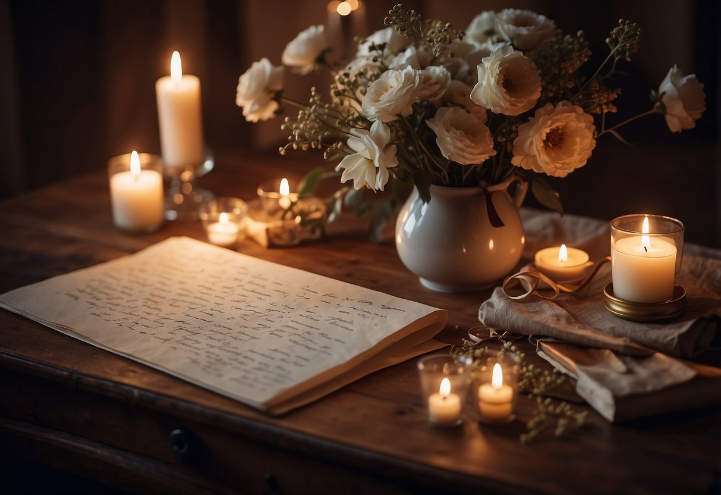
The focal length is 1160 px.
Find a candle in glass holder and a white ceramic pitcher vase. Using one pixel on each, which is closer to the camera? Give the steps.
Candle in glass holder: at (179, 116), depth ≈ 142.1 cm
White ceramic pitcher vase: at (461, 236), depth ≈ 114.2 cm
Depths: 114.2 < 142.1
Closer to the camera: white ceramic pitcher vase
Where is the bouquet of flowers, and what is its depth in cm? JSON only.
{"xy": [456, 106], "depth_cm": 109.7}
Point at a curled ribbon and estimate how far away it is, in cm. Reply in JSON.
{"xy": [537, 278], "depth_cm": 110.1}
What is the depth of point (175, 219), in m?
1.436
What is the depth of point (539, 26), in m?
1.128
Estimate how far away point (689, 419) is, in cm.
96.2
